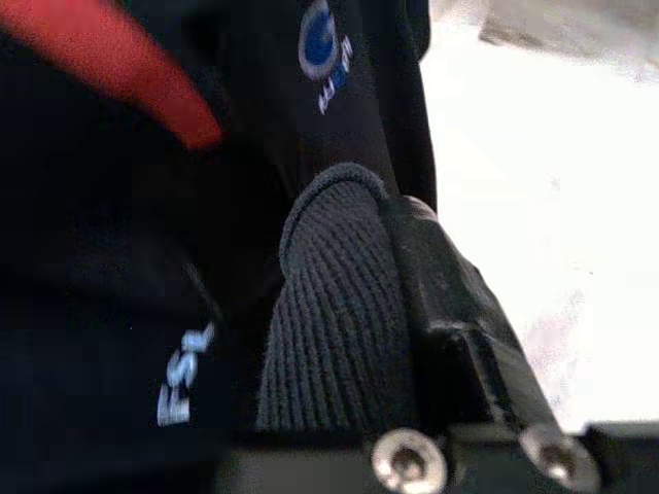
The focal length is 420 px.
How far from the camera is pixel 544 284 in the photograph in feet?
2.206

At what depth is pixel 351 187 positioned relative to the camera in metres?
0.080

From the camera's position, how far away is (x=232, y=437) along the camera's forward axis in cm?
5.1

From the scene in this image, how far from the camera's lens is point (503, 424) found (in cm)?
6.2

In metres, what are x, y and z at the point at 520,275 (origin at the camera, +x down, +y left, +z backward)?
(0.057, -0.320, -0.688)

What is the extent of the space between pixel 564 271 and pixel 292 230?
715 millimetres

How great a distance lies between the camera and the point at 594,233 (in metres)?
0.685

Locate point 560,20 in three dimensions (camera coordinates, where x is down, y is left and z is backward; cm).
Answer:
(-47.2, -49.7, -88.2)

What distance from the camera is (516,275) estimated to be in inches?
27.16

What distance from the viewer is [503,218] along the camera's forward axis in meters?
0.735

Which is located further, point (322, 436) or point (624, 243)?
point (624, 243)

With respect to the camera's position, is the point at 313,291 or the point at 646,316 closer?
the point at 313,291

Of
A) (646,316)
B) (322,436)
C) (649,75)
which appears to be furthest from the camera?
(649,75)

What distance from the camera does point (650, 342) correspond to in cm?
60.0

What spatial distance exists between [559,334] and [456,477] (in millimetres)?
686

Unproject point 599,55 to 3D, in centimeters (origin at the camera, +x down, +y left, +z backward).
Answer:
(-37.4, -54.7, -83.1)

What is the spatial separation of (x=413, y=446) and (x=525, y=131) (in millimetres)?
863

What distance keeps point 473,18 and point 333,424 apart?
1.078 m

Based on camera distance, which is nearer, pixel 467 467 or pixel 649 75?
pixel 467 467

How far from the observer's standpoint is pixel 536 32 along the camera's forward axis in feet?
2.894

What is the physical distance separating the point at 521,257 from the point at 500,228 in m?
0.062

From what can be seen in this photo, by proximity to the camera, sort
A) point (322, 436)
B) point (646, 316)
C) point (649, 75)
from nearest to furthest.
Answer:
1. point (322, 436)
2. point (646, 316)
3. point (649, 75)

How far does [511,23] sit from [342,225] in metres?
1.042
